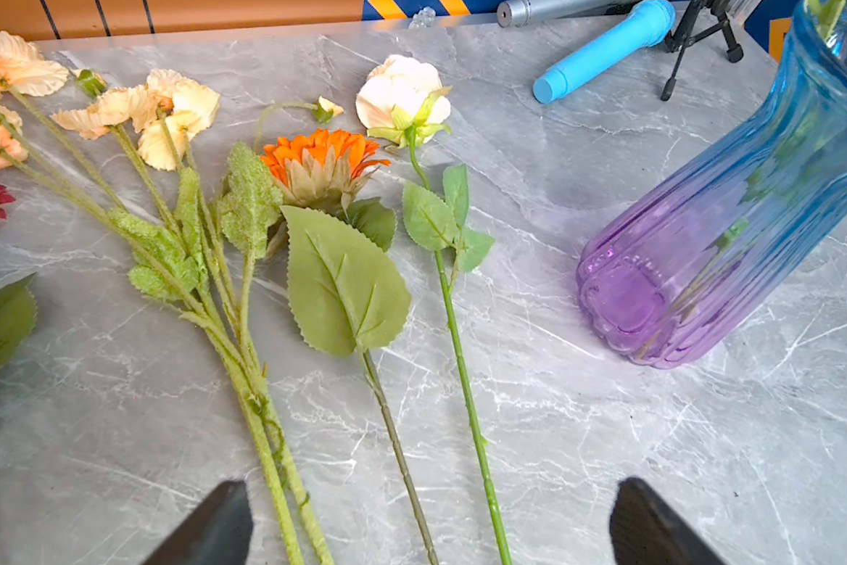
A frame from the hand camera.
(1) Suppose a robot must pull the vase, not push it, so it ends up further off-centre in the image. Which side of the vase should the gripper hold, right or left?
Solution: Right.
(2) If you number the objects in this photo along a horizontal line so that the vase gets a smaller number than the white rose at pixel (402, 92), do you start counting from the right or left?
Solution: Right.
